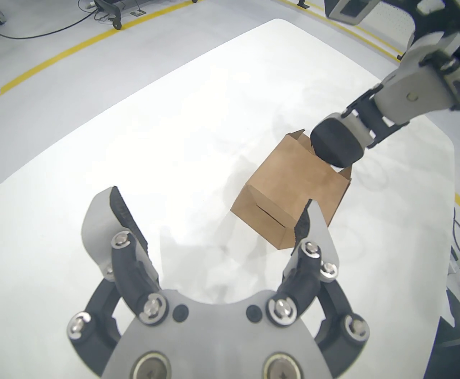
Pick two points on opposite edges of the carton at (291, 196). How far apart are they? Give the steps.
Physical span ≈ 11.0 cm
Endpoints: (261, 235), (322, 160)
Apparent span = √((322 - 261)² + (235 - 160)²) = 97 px
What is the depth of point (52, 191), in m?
0.198
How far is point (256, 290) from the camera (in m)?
0.190
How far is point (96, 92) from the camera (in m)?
1.086
